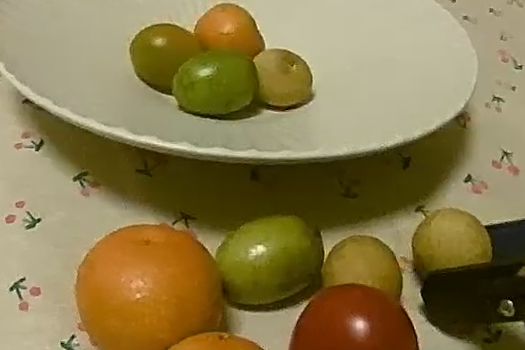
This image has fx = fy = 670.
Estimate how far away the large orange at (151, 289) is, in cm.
18.4
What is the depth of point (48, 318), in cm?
20.0
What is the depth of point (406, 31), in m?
0.300
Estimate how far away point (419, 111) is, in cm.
24.3
